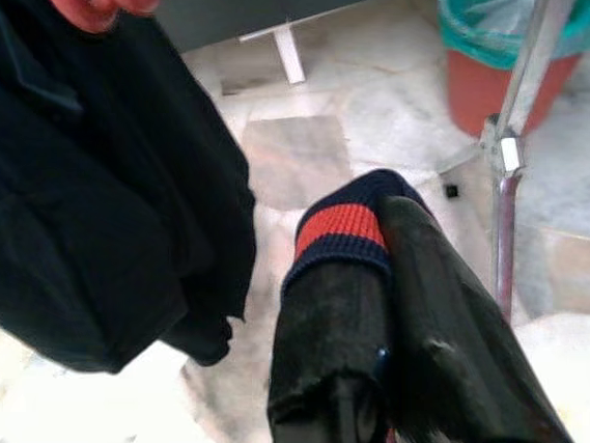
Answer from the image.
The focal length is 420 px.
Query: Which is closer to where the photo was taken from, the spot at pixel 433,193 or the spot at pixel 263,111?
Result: the spot at pixel 433,193
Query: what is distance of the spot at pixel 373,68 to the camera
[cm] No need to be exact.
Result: approximately 104 cm
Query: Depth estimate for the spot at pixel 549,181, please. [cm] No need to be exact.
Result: approximately 80 cm
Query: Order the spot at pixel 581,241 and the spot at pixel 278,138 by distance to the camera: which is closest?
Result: the spot at pixel 581,241
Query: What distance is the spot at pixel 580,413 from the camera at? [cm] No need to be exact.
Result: approximately 60 cm
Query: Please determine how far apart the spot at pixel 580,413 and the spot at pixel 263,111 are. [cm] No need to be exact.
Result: approximately 88 cm
